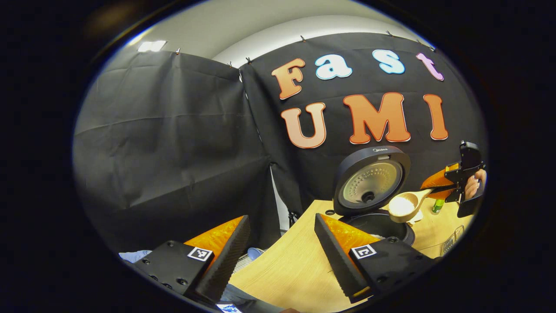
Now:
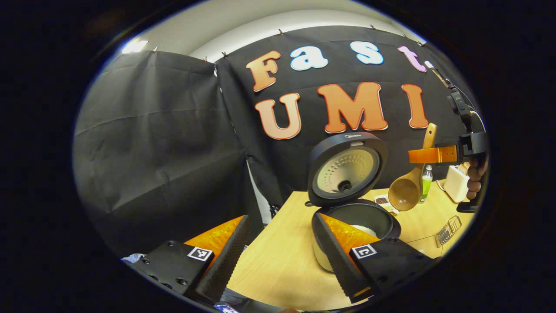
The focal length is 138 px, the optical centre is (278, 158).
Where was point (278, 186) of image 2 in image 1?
[299, 194]
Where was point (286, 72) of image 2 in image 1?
[311, 81]
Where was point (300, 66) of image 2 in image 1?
[325, 75]
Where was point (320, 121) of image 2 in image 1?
[345, 131]
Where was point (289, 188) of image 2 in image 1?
[310, 196]
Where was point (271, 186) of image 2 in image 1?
[293, 193]
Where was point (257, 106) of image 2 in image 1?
[283, 114]
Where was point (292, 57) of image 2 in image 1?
[316, 66]
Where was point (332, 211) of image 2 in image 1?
[353, 220]
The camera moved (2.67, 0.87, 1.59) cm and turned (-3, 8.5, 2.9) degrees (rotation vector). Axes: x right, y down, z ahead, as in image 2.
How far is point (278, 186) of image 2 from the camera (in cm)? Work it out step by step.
In image 1: (299, 194)
Lens distortion: too large to triangulate
Depth by eye ≈ 113.5 cm
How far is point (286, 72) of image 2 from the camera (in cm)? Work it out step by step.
In image 1: (311, 81)
Lens distortion: too large to triangulate
Depth by eye ≈ 71.5 cm
